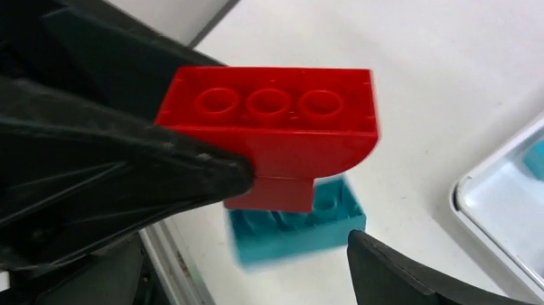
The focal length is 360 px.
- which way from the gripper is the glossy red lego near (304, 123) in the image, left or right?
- right
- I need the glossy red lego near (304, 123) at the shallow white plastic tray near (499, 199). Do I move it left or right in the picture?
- right
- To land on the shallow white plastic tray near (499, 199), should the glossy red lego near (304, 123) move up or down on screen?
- down
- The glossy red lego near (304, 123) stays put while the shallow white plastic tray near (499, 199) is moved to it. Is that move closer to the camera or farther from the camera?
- closer
